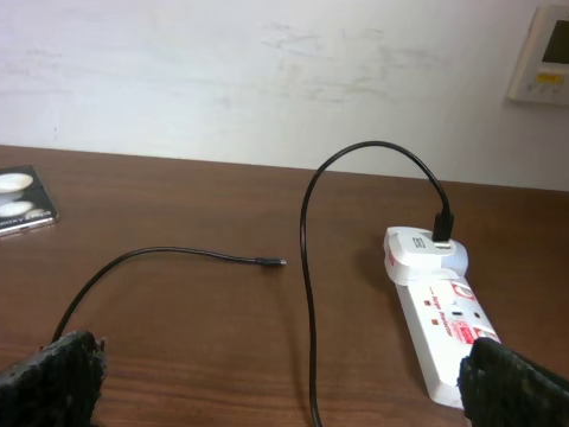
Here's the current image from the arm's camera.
* **pixel (x=485, y=67) camera distance:** 54 centimeters.
* **nearer item, pixel (x=199, y=281) vs pixel (x=141, y=203):** Pixel (x=199, y=281).
* **farther of pixel (x=180, y=319) and pixel (x=75, y=382):** Pixel (x=180, y=319).
* **depth at pixel (x=187, y=138):** 60 centimeters.
* **estimated depth of pixel (x=222, y=67):** 55 centimeters.
